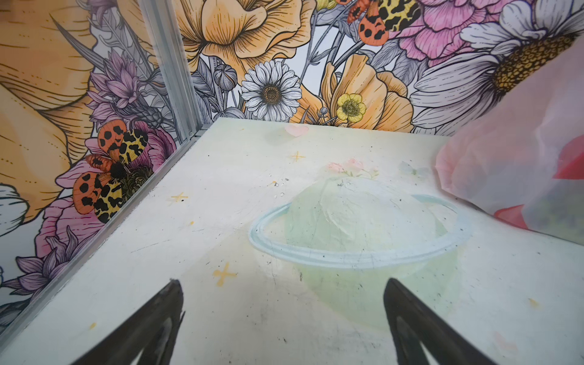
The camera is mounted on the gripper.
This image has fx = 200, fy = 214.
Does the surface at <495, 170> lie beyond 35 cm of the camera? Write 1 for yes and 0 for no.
0
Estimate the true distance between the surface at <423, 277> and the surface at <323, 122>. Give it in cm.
31.9
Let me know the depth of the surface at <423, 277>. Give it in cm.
20.0
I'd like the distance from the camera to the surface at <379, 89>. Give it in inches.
15.2
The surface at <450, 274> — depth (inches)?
8.0
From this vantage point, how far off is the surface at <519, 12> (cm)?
29.7
